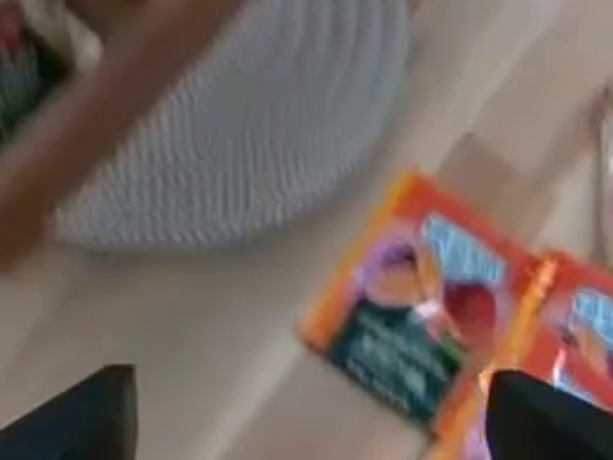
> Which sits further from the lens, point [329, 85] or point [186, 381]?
point [329, 85]
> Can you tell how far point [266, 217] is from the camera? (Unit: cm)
25.3
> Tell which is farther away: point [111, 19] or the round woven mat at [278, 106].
round woven mat at [278, 106]
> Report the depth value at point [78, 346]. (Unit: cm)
22.9
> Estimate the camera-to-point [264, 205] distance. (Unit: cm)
25.5
